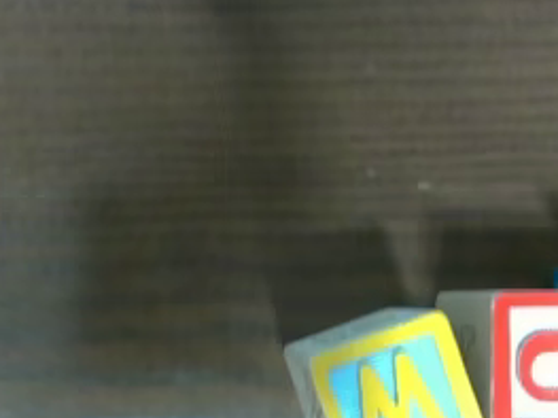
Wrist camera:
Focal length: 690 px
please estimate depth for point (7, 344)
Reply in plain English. Point (7, 344) has a depth from the camera of 152 millimetres.
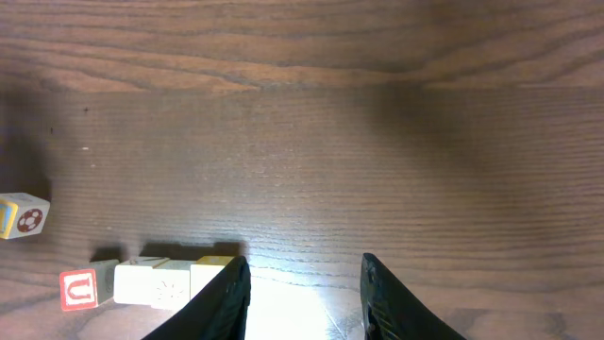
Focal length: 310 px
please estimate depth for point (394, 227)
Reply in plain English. Point (394, 227) has a depth from the camera of 252 millimetres.
